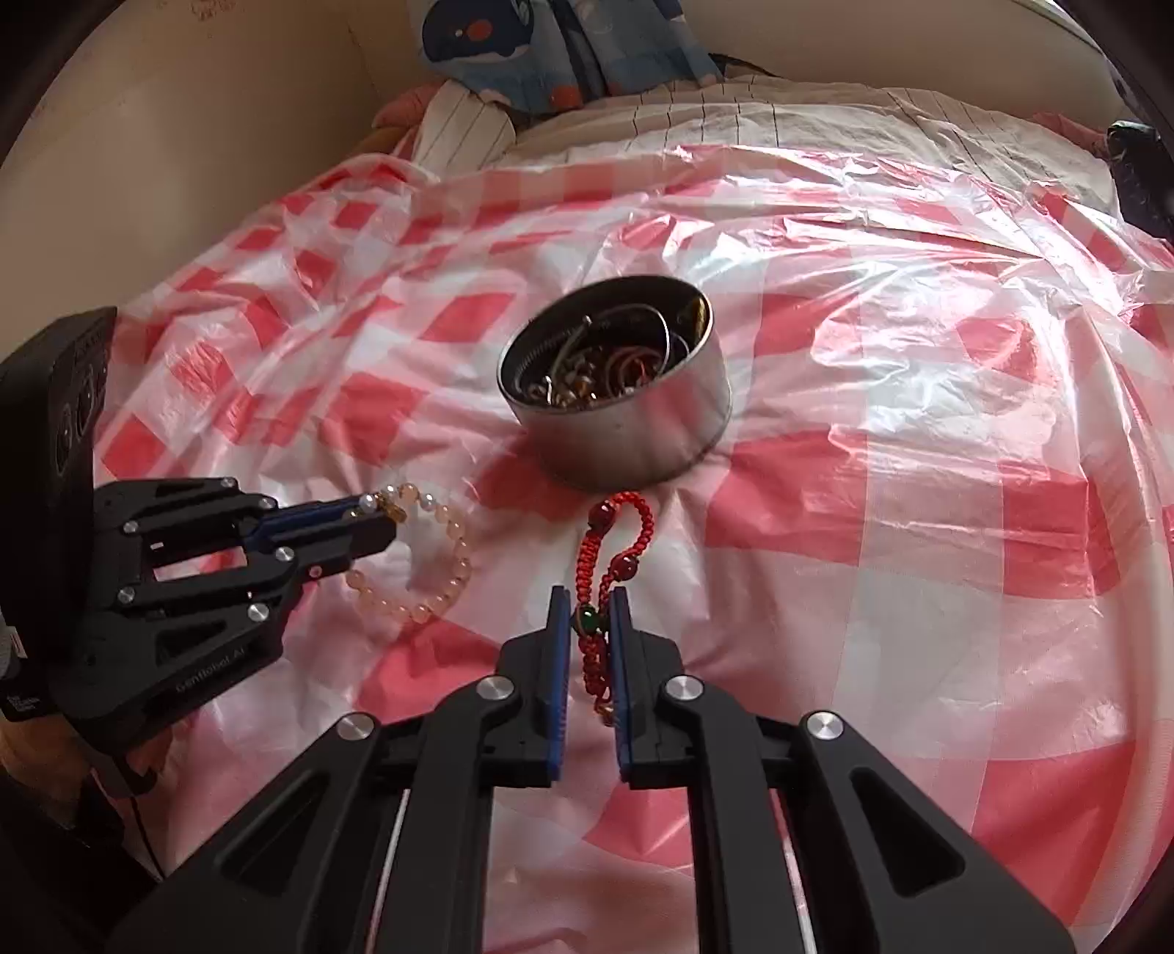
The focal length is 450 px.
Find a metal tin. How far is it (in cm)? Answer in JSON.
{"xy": [642, 439], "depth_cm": 17.0}
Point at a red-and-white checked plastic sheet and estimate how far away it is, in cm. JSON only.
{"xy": [923, 528], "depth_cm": 12.1}
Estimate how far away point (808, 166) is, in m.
0.326
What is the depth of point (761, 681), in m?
0.120
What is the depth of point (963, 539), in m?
0.113
